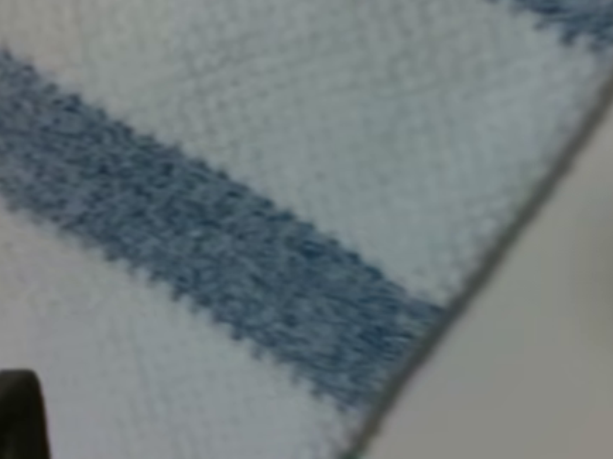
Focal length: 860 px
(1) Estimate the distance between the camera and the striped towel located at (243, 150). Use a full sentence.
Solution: The striped towel located at (243, 150) sits 277 mm from the camera.
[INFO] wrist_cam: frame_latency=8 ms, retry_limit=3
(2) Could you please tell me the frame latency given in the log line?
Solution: 8 ms
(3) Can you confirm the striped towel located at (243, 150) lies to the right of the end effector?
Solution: Nope.
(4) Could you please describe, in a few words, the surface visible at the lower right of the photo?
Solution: A plain, pale greyish surface
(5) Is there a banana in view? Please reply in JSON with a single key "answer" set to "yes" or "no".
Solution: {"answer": "no"}
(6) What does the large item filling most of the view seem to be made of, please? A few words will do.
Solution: Soft woven fabric
